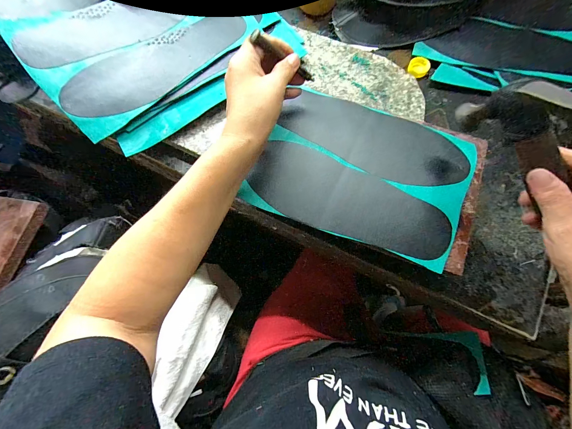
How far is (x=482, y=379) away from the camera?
1.129 feet

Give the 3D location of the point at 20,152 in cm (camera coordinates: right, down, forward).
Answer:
(-68.5, -16.0, 66.1)

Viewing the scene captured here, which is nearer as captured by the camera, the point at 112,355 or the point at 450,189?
the point at 112,355

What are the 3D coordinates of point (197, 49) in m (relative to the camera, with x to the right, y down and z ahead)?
(-0.130, -0.243, 0.376)

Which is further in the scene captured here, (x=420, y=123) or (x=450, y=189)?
(x=420, y=123)

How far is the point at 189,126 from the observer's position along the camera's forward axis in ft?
1.21

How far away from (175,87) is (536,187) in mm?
428

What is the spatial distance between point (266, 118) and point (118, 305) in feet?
0.71

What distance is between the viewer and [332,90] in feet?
1.25

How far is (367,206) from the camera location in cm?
29.6

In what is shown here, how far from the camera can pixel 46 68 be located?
1.106ft

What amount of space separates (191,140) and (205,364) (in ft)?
1.15

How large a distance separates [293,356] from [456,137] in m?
0.38

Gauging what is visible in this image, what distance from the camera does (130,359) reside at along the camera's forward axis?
0.20 meters

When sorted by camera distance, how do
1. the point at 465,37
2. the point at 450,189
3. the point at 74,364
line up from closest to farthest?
the point at 74,364 → the point at 450,189 → the point at 465,37

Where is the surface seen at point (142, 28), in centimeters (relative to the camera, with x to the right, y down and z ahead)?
(-21.4, -27.9, 38.2)

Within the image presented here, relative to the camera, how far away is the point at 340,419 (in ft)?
0.80

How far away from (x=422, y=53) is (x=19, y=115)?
0.90m

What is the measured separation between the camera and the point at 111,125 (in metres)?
0.33

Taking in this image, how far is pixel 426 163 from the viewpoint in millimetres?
314

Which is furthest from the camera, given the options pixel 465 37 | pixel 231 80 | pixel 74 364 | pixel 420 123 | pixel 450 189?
pixel 465 37

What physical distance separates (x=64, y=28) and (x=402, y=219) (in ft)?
1.73

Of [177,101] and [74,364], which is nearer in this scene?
[74,364]
